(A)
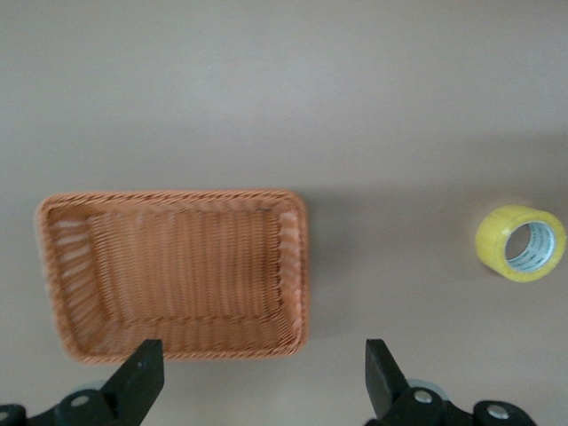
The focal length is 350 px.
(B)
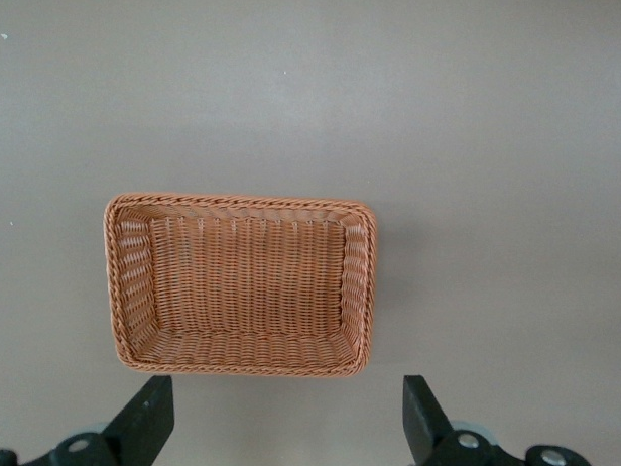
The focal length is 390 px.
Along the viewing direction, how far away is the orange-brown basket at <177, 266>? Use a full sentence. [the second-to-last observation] In camera coordinates, the orange-brown basket at <177, 266> has a depth of 515 mm.
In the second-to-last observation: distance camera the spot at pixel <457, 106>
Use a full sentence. The spot at pixel <457, 106> is at a depth of 489 mm.
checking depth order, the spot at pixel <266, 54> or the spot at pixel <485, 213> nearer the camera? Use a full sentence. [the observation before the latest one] The spot at pixel <266, 54> and the spot at pixel <485, 213> differ in depth, and the closer of them is the spot at pixel <266, 54>.
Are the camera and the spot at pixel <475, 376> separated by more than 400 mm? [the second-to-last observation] yep
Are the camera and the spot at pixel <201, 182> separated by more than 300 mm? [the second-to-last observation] yep
